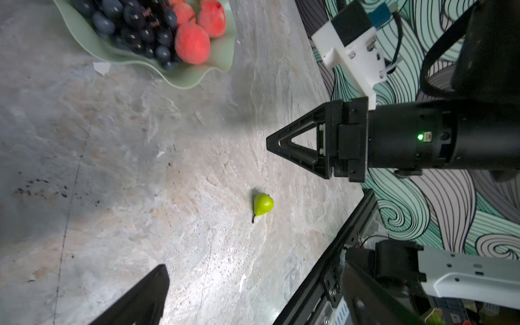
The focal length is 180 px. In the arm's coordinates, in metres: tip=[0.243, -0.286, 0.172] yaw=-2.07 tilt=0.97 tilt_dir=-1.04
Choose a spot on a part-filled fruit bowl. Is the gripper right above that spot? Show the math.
Part-filled fruit bowl: at (174, 36)
Going straight down, the gripper lands at: (171, 249)
Offset right in the picture ~ -0.042 m
Offset up in the picture ~ 0.227 m
Picture right, in the arm's axes = (cos(yaw), sin(yaw)) = (cos(-2.07), sin(-2.07)) = (-0.479, -0.878)
Picture up, in the arm's axes = (-sin(yaw), cos(yaw)) = (0.878, -0.479)
Move = offset right * picture right + offset up * picture up = -0.042 * (-0.479, -0.878) + 0.227 * (0.878, -0.479) = (0.219, -0.072) m
Goal = tip + move = (0.243, -0.286) + (0.219, -0.072) = (0.462, -0.358) m
Distance to move = sqrt(0.219**2 + (-0.072)**2) = 0.231 m
Lined up (within 0.02 m)? 0.231 >= 0.02, so no
